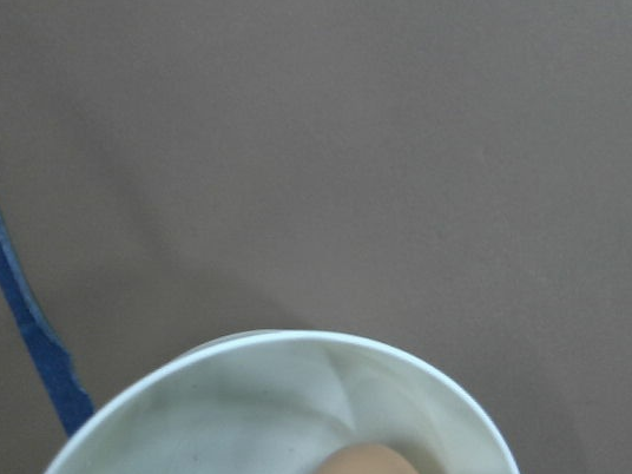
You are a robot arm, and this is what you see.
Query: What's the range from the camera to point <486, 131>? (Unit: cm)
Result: around 17.6 centimetres
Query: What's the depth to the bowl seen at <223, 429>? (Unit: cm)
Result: around 16.3 centimetres
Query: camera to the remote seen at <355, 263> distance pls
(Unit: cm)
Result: remote not visible
